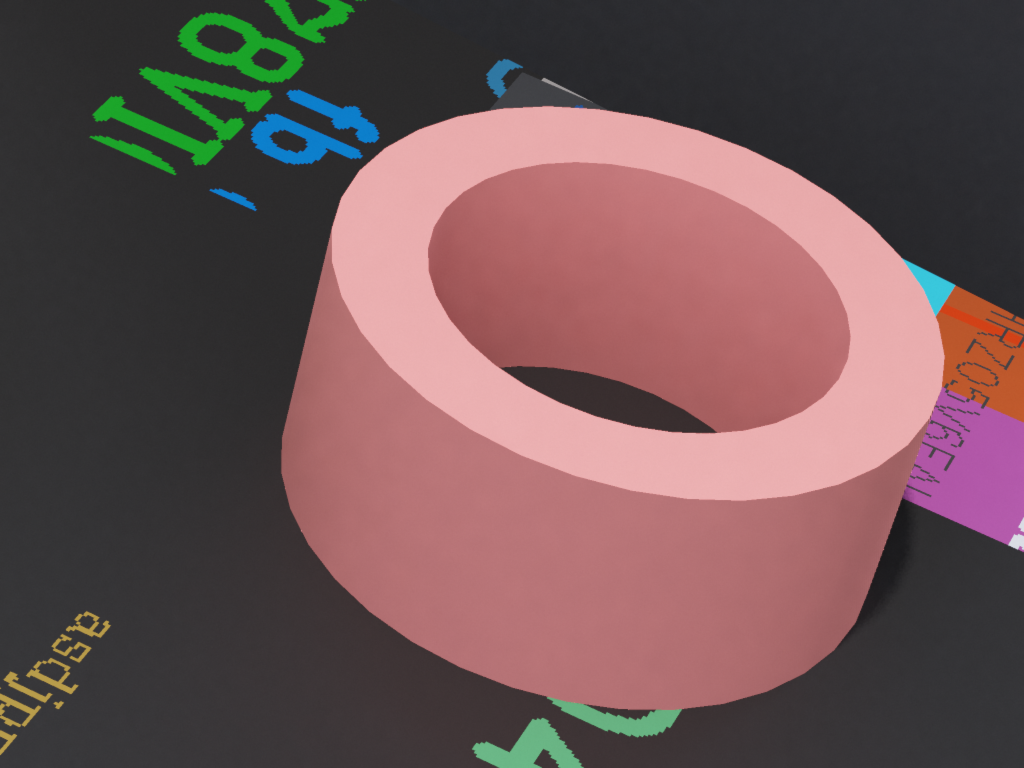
<question>the roll of tape at (572, 499), width
Report lengths in cm.</question>
<answer>10.7</answer>
<question>What distance separates the roll of tape at (572, 499) from the camera (cm)?</question>
<answer>68.1</answer>
